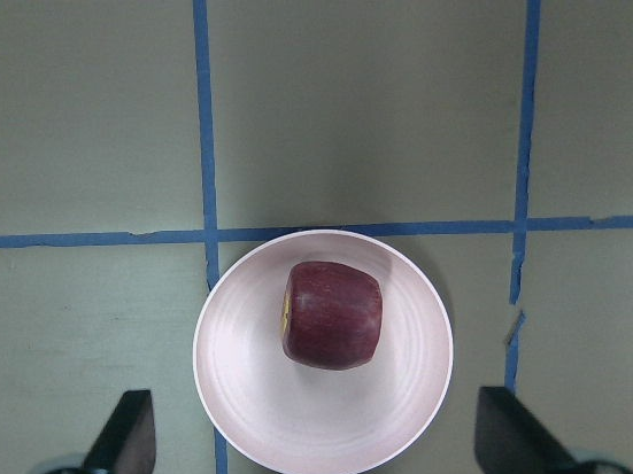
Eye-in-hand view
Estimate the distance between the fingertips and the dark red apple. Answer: 19.3 cm
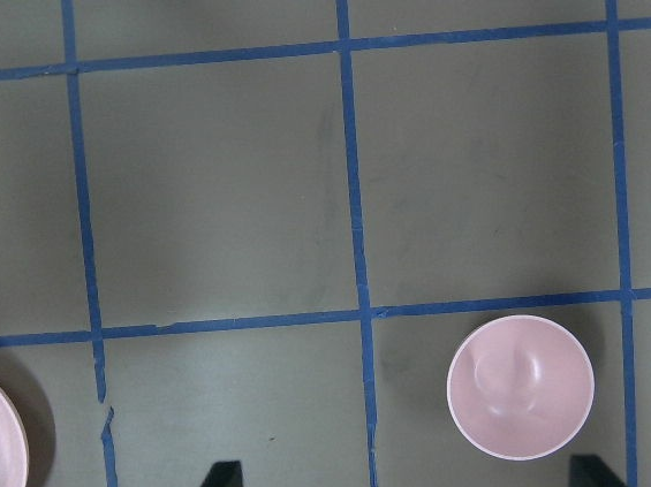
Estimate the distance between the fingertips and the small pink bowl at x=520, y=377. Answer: 34.8 cm
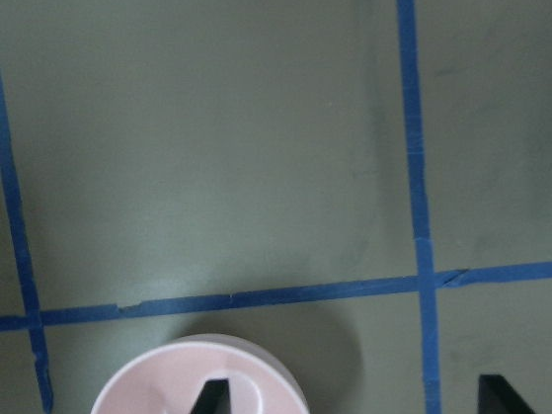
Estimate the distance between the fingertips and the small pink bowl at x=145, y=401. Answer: 16.0 cm
